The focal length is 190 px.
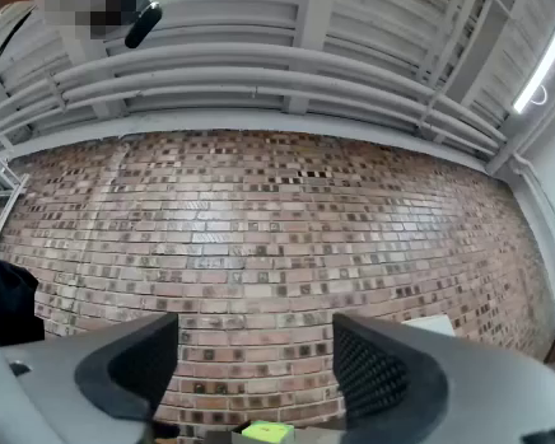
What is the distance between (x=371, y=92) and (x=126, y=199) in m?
1.76

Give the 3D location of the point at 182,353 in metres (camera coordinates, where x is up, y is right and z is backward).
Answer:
(-0.488, -0.335, -0.569)

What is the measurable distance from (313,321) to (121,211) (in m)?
1.05

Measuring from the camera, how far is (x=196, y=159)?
1056 millimetres

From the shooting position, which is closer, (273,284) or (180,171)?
(273,284)

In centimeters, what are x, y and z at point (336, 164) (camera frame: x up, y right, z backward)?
(37.5, 39.5, -123.8)

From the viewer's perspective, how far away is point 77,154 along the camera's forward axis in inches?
36.70

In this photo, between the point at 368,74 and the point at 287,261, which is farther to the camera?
the point at 368,74

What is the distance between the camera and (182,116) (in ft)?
4.20

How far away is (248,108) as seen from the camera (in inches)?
59.18

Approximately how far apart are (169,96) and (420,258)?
219.0 cm

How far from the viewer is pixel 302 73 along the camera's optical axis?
110.7 cm

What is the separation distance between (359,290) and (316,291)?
8.31 inches

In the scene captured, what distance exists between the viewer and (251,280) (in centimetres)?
76.4

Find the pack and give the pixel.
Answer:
(266, 431)

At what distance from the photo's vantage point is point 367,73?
113.5cm

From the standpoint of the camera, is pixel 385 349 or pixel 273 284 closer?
pixel 385 349

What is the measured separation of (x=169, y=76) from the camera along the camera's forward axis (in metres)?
0.96
